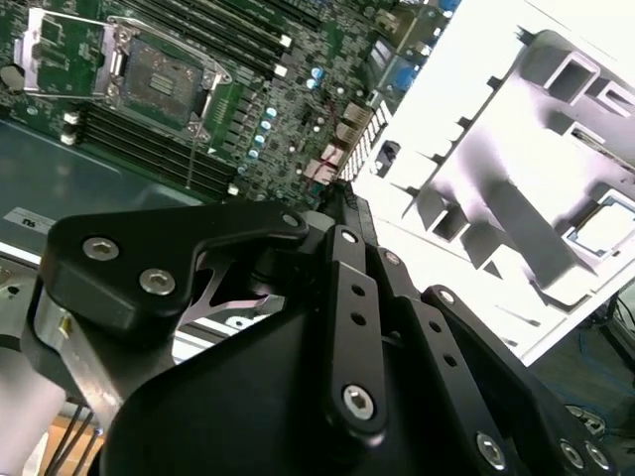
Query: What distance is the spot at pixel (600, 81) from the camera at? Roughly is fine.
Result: It's 31 cm away.
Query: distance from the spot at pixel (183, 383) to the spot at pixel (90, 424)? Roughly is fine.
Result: That's roughly 58 cm.
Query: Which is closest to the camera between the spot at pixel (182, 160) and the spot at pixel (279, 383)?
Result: The spot at pixel (279, 383) is closer.
